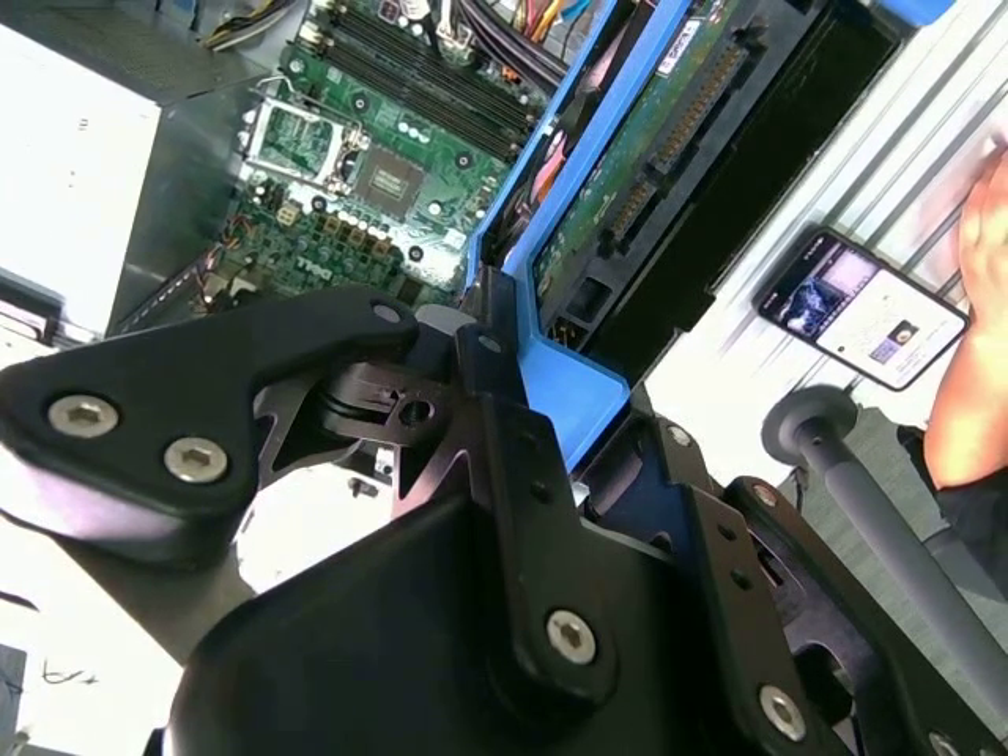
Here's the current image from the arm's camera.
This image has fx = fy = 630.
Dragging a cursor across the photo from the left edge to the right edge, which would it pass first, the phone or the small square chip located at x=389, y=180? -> the small square chip
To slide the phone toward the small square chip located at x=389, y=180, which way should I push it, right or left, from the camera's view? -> left
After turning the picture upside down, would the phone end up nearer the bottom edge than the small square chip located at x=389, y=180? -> no
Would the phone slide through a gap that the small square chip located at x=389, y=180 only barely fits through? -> no
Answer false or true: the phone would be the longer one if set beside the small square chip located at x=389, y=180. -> true
